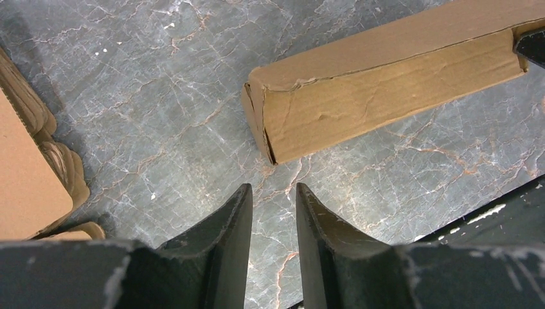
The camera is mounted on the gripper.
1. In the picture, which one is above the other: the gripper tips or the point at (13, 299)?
The gripper tips.
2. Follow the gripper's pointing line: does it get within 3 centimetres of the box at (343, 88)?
No.
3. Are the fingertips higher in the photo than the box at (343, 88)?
No.
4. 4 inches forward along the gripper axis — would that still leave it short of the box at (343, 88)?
No.
